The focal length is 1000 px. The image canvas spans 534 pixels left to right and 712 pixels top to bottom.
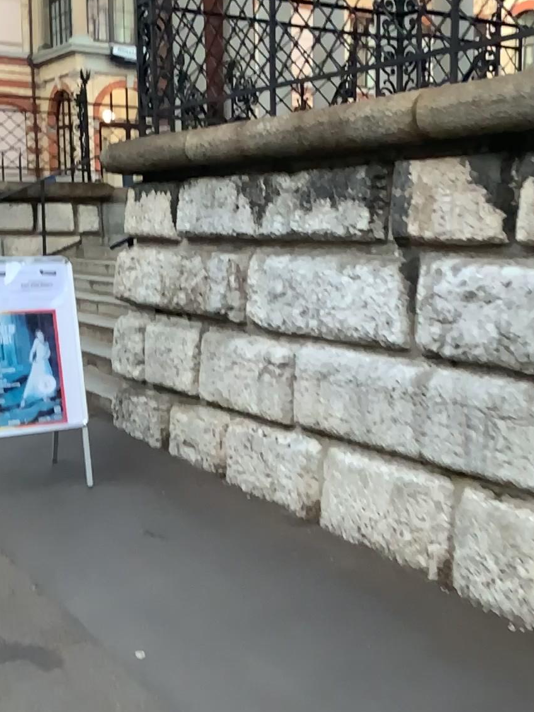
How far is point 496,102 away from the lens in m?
3.41

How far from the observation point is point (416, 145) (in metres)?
4.01

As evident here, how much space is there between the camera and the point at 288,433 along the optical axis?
15.7ft

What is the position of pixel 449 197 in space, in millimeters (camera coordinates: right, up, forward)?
(710, 618, 3868)

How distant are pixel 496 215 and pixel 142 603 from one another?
1.93 m

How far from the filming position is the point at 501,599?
3.60 meters

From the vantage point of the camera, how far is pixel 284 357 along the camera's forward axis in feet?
15.8

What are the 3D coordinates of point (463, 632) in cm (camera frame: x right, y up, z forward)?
(68, -96, 346)

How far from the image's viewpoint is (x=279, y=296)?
4860 millimetres

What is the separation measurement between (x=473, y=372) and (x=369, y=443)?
71 centimetres

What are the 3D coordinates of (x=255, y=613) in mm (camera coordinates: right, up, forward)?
(-40, -921, 3605)

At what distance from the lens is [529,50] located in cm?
348

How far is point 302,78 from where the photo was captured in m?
4.69

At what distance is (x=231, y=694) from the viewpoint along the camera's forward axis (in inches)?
119

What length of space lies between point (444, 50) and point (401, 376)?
1305mm
